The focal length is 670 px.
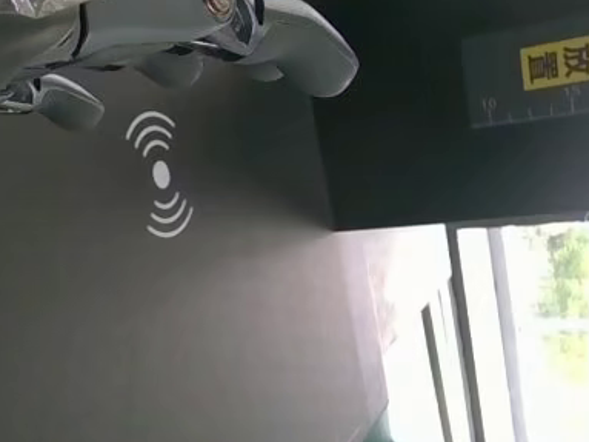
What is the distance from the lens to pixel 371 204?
435 millimetres

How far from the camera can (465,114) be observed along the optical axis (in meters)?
0.394

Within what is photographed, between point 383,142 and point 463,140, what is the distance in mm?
46

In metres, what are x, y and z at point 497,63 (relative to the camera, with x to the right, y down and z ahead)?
(0.105, -0.083, 0.380)

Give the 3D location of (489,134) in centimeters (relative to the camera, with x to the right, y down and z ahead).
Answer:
(10.5, -4.7, 39.2)

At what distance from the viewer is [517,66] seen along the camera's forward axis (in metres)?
0.377

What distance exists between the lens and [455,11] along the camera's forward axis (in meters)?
0.382

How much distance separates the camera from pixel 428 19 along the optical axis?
1.277ft

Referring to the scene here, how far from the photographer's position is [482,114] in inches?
15.39

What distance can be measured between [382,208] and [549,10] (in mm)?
141

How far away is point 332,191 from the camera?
447 millimetres

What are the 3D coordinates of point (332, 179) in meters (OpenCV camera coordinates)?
(0.023, -0.027, 0.444)

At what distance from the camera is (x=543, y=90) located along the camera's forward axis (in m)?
0.375

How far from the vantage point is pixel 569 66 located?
14.42 inches
